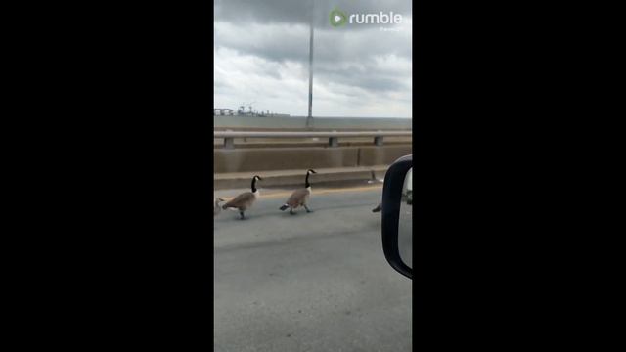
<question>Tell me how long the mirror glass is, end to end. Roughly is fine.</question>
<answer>About 0.2 m.</answer>
